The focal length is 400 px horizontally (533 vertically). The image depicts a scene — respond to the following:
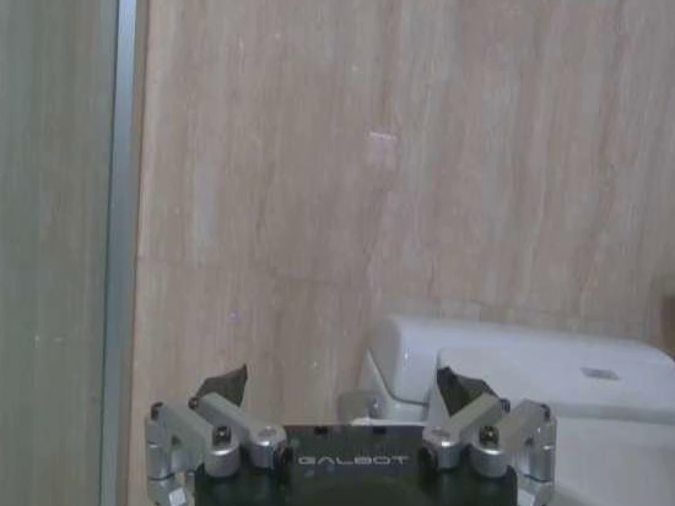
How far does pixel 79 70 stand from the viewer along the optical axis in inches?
21.18

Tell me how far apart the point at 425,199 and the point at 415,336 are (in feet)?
0.707

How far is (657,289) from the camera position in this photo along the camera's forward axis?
0.767 metres

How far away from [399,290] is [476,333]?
16.2 cm

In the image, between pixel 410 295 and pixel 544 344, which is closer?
pixel 544 344

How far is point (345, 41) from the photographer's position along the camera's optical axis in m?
0.631

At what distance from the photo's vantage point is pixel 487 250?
70.3 centimetres

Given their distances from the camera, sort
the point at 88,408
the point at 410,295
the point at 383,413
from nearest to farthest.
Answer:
the point at 383,413 → the point at 88,408 → the point at 410,295

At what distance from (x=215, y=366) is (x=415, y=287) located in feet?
1.116

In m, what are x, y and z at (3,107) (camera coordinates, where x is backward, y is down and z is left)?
(-0.547, -0.153, 0.469)

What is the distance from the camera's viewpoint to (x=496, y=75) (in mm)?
669

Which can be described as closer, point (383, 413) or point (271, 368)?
point (383, 413)

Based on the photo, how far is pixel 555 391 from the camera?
1.385 ft

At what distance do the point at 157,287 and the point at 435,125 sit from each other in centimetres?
47.9

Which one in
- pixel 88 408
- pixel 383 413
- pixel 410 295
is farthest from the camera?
pixel 410 295

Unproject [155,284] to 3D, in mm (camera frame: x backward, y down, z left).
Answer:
(-593, 36, 275)

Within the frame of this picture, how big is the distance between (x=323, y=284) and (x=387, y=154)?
189 mm

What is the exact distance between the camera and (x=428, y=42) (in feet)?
2.138

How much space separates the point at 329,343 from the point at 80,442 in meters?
0.377

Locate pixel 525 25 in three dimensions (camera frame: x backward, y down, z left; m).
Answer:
(-0.668, -0.283, -0.310)

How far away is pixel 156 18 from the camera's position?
578mm

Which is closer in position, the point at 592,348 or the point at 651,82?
the point at 592,348

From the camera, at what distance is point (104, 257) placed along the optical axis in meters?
0.552
